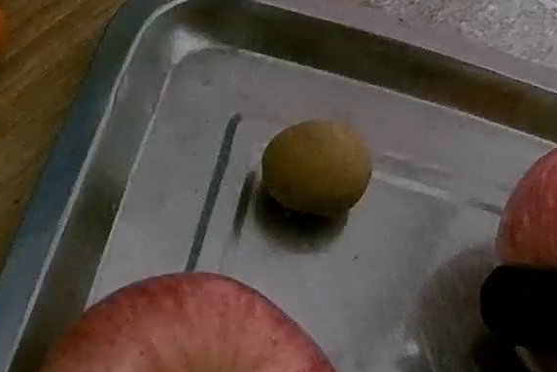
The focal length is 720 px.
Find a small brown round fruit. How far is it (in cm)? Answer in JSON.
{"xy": [315, 165], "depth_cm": 18.6}
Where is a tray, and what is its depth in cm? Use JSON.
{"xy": [207, 63], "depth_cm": 22.3}
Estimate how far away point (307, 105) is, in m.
0.220
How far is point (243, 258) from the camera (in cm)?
19.5
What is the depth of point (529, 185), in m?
0.159
